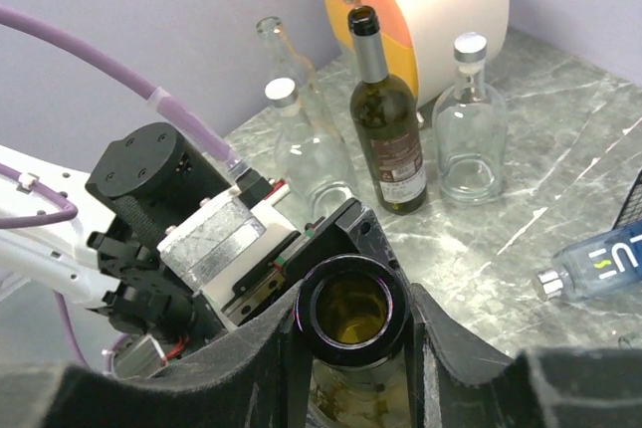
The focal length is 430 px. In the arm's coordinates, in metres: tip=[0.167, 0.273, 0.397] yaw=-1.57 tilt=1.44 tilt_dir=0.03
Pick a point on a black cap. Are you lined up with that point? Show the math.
Black cap: pixel (362, 20)
Going straight down, the gripper lands at: (361, 291)
Gap right in the image ≈ -0.027 m
Gap up in the image ≈ 0.313 m
Image right, in the arm's axes = (cos(yaw), sin(yaw)) = (cos(-1.57), sin(-1.57)) = (0.001, -1.000)
Image up, in the arm's axes = (-sin(yaw), cos(yaw)) = (1.000, 0.001)
Move = gap right · image right + gap up · image up = -0.027 · (0.001, -1.000) + 0.313 · (1.000, 0.001) = (0.313, 0.027) m
New position = tip + move = (0.167, 0.273) + (0.313, 0.027) = (0.480, 0.300) m
Distance to move = √(0.313² + 0.027²) = 0.314 m
Lined up (within 0.02 m)? 0.314 ≥ 0.02, so no
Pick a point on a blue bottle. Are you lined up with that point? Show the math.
Blue bottle: pixel (606, 263)
Going straight down, the gripper lands at: (361, 291)
Gap right in the image ≈ 0.194 m
Gap up in the image ≈ 0.157 m
Image right, in the arm's axes = (cos(yaw), sin(yaw)) = (cos(-1.57), sin(-1.57)) = (0.001, -1.000)
Image up, in the arm's axes = (-sin(yaw), cos(yaw)) = (1.000, 0.001)
Move = gap right · image right + gap up · image up = 0.194 · (0.001, -1.000) + 0.157 · (1.000, 0.001) = (0.157, -0.194) m
New position = tip + move = (0.167, 0.273) + (0.157, -0.194) = (0.324, 0.079) m
Distance to move = √(0.157² + (-0.194)²) = 0.250 m
Lined up (within 0.02 m)? 0.250 ≥ 0.02, so no
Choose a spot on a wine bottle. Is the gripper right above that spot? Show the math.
Wine bottle: pixel (383, 105)
Going straight down, the gripper lands at: (361, 291)
Gap right in the image ≈ -0.024 m (measured parallel to the ground, though from here the point appears right of the landing spot)
Gap up in the image ≈ 0.304 m
Image right, in the arm's axes = (cos(yaw), sin(yaw)) = (cos(-1.57), sin(-1.57)) = (0.001, -1.000)
Image up, in the arm's axes = (-sin(yaw), cos(yaw)) = (1.000, 0.001)
Move = gap right · image right + gap up · image up = -0.024 · (0.001, -1.000) + 0.304 · (1.000, 0.001) = (0.304, 0.024) m
New position = tip + move = (0.167, 0.273) + (0.304, 0.024) = (0.471, 0.297) m
Distance to move = √(0.304² + 0.024²) = 0.305 m
Lined up (within 0.02 m)? 0.305 ≥ 0.02, so no
